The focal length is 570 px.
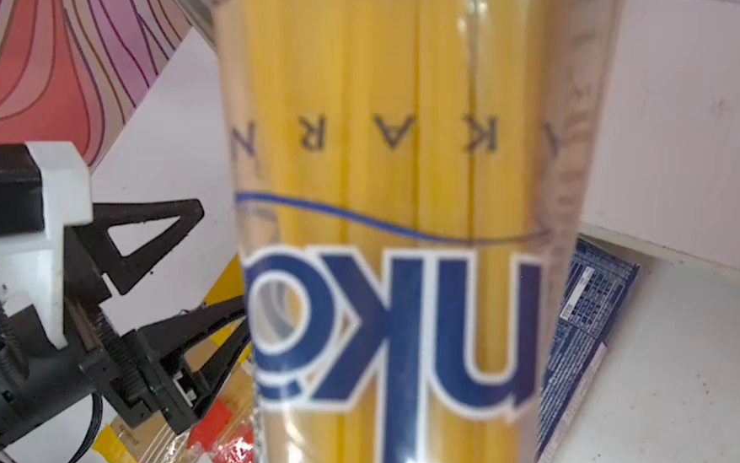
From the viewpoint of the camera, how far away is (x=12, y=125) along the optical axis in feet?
2.134

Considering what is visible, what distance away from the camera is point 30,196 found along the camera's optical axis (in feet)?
0.871

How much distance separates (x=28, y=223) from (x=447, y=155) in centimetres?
27.1

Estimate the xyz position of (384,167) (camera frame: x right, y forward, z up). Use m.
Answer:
(0.002, 0.056, 0.006)

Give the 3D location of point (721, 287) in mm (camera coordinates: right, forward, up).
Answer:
(260, 403, -39)

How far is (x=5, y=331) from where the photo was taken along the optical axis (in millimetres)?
293

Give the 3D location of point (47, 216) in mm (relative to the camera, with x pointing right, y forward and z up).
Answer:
(-148, 272, 6)

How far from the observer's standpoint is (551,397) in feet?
1.221

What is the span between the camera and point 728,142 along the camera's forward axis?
37.9 centimetres

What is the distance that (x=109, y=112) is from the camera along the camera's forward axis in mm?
733

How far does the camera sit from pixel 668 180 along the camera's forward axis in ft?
1.250

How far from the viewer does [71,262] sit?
323mm

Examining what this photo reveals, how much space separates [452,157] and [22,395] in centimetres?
32.1

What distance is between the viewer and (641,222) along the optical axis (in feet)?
1.229
